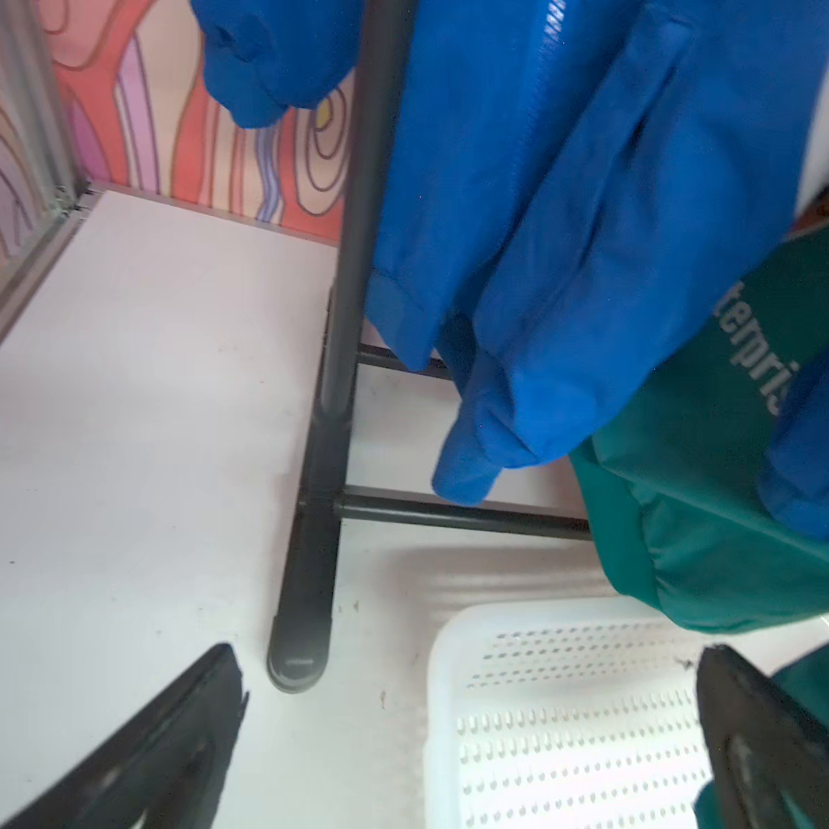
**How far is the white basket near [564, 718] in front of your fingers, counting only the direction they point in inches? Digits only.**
6.2

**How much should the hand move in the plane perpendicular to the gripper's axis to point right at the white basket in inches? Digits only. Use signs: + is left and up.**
(-3.1, -10.8)

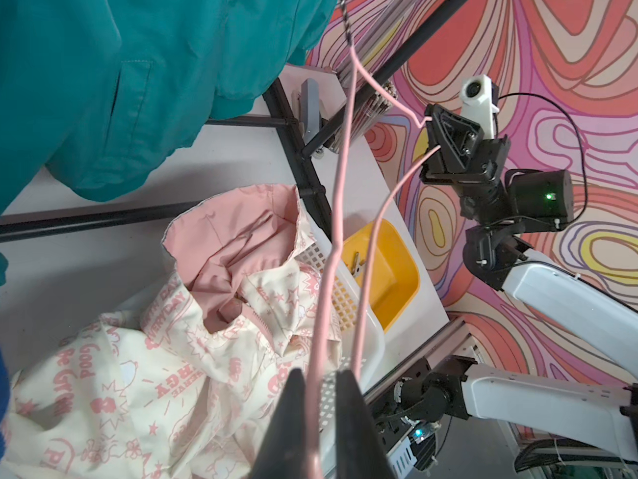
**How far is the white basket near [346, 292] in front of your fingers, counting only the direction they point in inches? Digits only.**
13.4

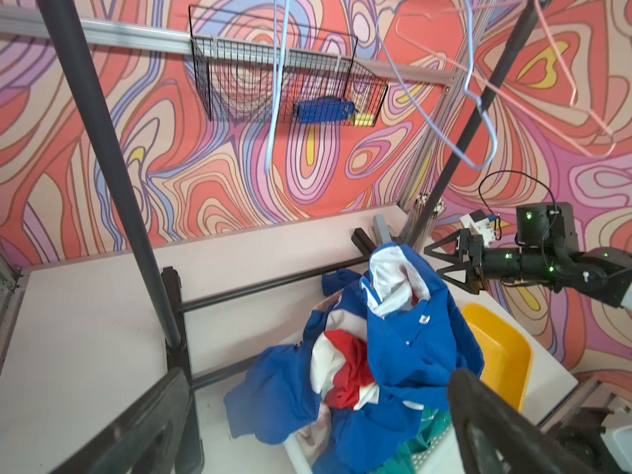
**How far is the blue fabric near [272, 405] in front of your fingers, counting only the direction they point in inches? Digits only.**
6.6

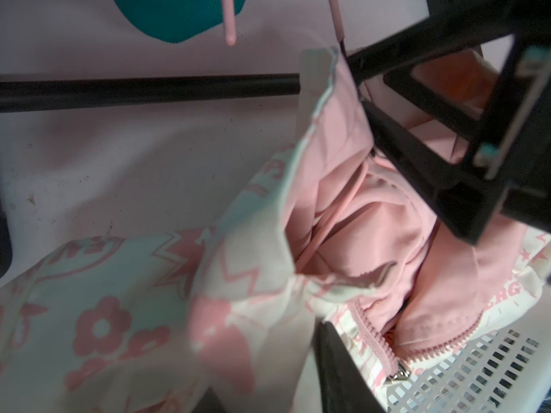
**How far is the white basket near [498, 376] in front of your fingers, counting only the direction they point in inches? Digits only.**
2.5

